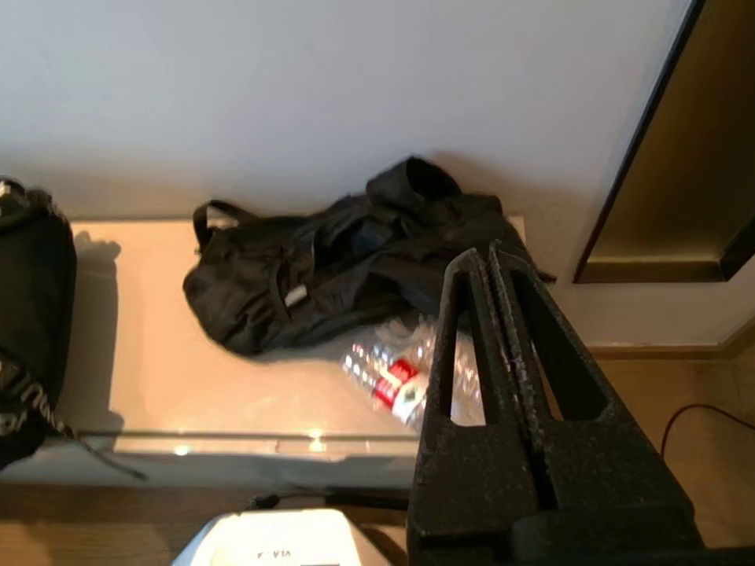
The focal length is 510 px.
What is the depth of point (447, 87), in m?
0.57
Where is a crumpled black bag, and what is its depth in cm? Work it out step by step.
Position in the image: (335, 259)
Endpoints: (184, 292), (507, 220)
Apparent size = sqrt((507 - 184)**2 + (292 - 220)**2) = 331 px
Physical size ~ 44.3 cm
Distance = focal length * physical size / apparent size = 510 * 44.3 / 331 = 68.3 cm
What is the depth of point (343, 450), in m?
0.66
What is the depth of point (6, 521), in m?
1.24
